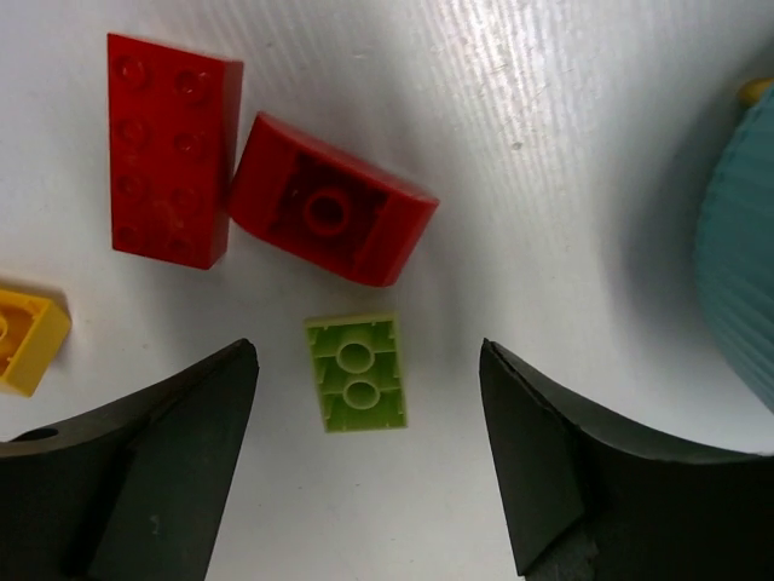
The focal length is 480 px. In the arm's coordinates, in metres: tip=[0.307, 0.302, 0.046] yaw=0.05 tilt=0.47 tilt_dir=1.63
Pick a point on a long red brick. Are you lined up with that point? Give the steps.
Long red brick: pixel (169, 148)
Where the gripper would land: (369, 331)
Offset right in the picture ≈ -0.057 m
Offset up in the picture ≈ 0.060 m
Picture right, in the arm's axes = (cos(yaw), sin(yaw)) = (cos(0.05), sin(0.05)) = (0.999, 0.050)
Picture up, in the arm's axes = (-sin(yaw), cos(yaw)) = (-0.050, 0.999)
Move = offset right * picture right + offset up * picture up = -0.057 * (0.999, 0.050) + 0.060 * (-0.050, 0.999) = (-0.060, 0.057) m
New position = tip + move = (0.307, 0.302) + (-0.060, 0.057) = (0.247, 0.359) m
Distance to move = sqrt((-0.060)^2 + 0.057^2) = 0.083 m
Lined up (within 0.02 m)? 0.083 >= 0.02, so no
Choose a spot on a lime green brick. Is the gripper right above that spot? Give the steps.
Lime green brick: pixel (356, 372)
Where the gripper would land: (369, 331)
Offset right in the picture ≈ -0.005 m
Offset up in the picture ≈ -0.016 m
Picture right, in the arm's axes = (cos(yaw), sin(yaw)) = (cos(0.05), sin(0.05)) = (0.999, 0.050)
Picture up, in the arm's axes = (-sin(yaw), cos(yaw)) = (-0.050, 0.999)
Move = offset right * picture right + offset up * picture up = -0.005 * (0.999, 0.050) + (-0.016) * (-0.050, 0.999) = (-0.004, -0.016) m
New position = tip + move = (0.307, 0.302) + (-0.004, -0.016) = (0.303, 0.286) m
Distance to move = sqrt((-0.004)^2 + (-0.016)^2) = 0.016 m
Lined up (within 0.02 m)? 0.016 < 0.02, so yes
